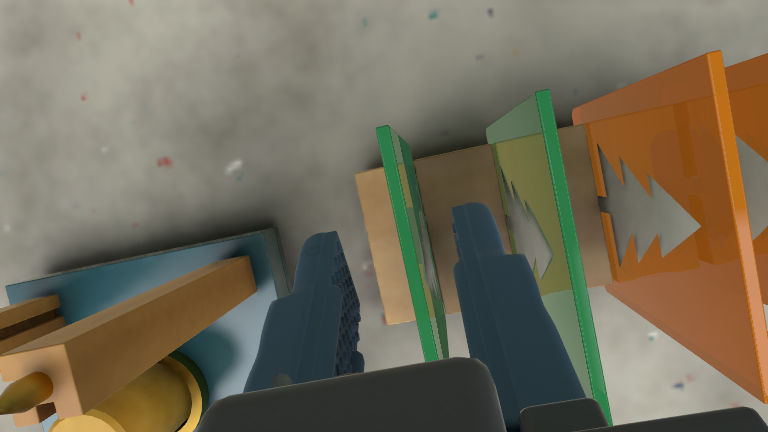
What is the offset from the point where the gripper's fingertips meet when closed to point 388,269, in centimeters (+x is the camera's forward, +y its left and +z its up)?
(11.1, 0.3, -1.5)

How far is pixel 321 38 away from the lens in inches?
11.43

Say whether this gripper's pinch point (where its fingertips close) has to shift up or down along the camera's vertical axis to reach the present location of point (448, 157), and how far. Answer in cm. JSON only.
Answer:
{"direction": "up", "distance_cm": 4.1}

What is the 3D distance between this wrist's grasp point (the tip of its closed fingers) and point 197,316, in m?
0.099

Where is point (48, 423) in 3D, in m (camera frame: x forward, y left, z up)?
(0.296, 0.188, -0.116)

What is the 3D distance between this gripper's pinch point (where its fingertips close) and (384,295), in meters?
0.116

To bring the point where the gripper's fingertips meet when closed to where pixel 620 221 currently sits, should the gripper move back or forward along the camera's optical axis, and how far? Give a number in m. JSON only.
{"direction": "forward", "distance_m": 0.076}

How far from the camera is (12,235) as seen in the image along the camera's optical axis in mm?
318

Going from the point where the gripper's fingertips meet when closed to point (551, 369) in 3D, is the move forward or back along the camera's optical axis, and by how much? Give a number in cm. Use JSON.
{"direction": "back", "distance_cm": 6.8}

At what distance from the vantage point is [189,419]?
278 mm

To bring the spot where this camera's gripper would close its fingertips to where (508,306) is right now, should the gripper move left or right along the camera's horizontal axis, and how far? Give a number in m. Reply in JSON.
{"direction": "right", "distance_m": 0.019}

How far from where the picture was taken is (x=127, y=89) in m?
0.303

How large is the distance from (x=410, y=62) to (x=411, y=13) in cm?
2.6

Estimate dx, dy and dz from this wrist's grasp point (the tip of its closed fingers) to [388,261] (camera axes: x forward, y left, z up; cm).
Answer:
(11.0, 0.3, -1.1)

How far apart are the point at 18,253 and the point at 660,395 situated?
38.2 centimetres

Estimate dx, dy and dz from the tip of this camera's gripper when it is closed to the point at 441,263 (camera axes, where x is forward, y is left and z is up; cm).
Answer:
(10.8, -2.3, -1.1)

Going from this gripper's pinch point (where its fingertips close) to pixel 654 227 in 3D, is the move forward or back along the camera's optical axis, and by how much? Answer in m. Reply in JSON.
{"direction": "forward", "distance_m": 0.039}

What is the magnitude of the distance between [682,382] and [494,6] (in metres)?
0.229

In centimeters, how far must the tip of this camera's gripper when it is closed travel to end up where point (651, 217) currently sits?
10.3

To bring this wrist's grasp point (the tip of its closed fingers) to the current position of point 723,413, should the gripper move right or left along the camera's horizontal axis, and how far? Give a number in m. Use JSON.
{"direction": "right", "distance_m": 0.037}
